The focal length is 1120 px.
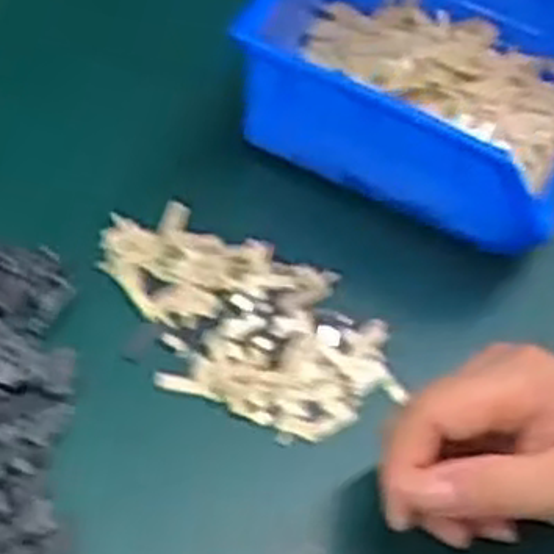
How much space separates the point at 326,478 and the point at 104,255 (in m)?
0.128

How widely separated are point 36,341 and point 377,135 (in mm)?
152

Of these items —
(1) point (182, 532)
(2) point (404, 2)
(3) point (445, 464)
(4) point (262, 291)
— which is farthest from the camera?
(2) point (404, 2)

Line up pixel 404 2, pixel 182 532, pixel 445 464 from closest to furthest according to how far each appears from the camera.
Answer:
1. pixel 445 464
2. pixel 182 532
3. pixel 404 2

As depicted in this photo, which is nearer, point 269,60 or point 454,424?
point 454,424

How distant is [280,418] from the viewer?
16.85 inches

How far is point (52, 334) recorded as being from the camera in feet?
1.407

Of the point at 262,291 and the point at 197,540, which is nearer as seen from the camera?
the point at 197,540

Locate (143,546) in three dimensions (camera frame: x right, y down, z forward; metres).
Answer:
(-0.048, 0.098, 0.399)

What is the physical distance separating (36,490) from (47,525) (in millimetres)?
13

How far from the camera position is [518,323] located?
464mm

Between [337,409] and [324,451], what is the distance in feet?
0.060

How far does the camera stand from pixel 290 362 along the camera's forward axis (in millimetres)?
440

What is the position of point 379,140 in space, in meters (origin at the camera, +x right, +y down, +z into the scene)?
(0.039, -0.052, 0.440)

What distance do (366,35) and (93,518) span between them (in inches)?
9.75

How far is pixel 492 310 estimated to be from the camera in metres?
0.466

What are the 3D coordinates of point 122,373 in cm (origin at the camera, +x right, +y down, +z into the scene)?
(-5.9, 3.7, 42.6)

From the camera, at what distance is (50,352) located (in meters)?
0.423

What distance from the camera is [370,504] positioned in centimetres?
41.4

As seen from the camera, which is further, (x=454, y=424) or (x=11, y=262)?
(x=11, y=262)

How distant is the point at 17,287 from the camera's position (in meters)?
0.437

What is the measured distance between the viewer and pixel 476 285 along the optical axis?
48.3cm

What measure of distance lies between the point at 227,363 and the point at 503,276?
0.412ft
